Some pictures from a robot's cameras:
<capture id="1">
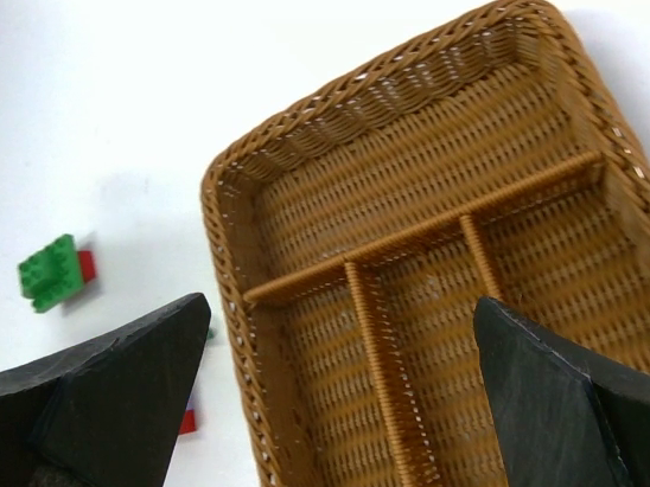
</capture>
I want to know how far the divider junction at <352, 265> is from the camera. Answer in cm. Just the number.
31.8
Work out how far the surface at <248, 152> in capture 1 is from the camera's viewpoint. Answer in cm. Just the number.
37.6
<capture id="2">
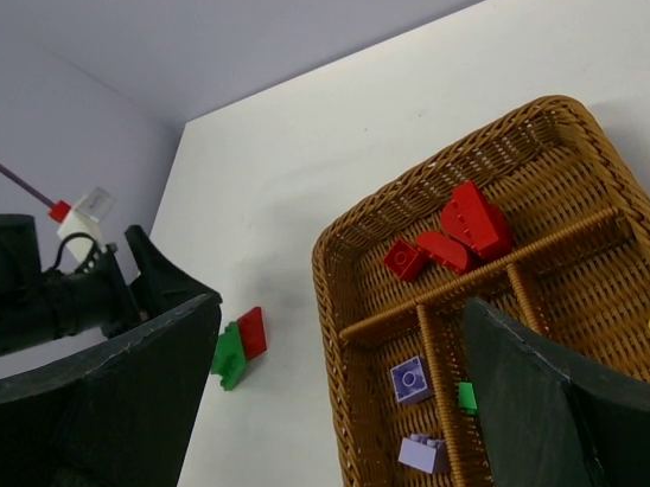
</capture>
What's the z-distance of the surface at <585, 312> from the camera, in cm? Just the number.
35.0
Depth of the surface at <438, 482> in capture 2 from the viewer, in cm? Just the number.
37.7
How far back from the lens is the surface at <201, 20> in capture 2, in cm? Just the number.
70.5
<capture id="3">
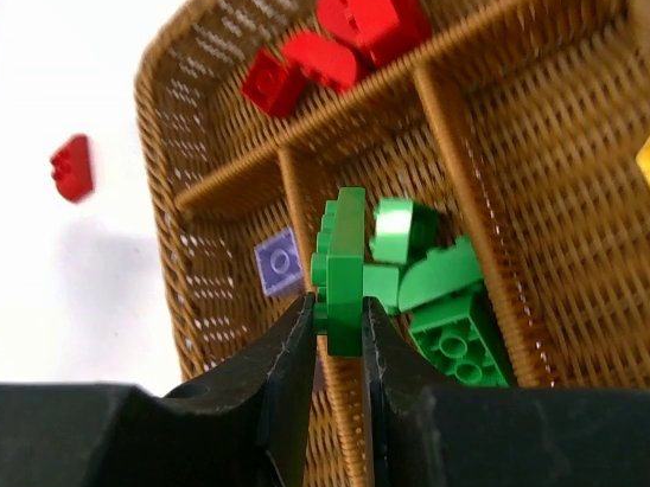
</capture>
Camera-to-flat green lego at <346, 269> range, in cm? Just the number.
12.9
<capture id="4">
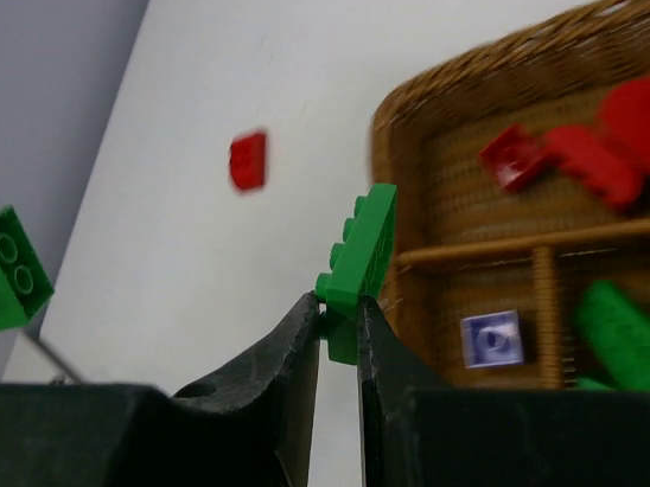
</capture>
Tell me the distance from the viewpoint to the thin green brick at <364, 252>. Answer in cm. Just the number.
14.6
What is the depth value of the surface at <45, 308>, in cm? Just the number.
69.8
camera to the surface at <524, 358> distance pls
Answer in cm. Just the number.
28.3
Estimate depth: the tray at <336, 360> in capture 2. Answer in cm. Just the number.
42.9
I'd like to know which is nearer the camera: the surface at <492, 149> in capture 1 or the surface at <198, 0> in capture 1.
surface at <492, 149> in capture 1
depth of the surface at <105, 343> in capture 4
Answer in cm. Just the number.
58.4
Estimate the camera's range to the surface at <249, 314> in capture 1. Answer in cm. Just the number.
35.6
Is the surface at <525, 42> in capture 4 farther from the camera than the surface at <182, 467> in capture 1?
No.
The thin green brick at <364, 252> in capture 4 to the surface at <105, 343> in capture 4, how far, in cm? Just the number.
53.4
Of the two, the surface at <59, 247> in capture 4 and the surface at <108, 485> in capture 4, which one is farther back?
surface at <59, 247> in capture 4
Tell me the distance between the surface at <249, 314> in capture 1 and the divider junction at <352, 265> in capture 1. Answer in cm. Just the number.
9.3
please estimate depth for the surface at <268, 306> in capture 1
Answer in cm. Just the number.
37.6
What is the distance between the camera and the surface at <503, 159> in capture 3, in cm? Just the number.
23.1
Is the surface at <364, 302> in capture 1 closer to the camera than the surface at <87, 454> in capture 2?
No.
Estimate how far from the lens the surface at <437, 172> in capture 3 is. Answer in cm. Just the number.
25.2
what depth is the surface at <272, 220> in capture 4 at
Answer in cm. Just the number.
45.2
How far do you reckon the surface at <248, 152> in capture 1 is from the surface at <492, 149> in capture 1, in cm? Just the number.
18.8
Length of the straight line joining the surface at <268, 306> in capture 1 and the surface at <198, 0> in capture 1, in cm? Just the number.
36.4
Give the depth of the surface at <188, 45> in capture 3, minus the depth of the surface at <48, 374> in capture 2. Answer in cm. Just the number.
23.2
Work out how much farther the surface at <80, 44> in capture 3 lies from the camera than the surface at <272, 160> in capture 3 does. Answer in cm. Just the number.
24.3
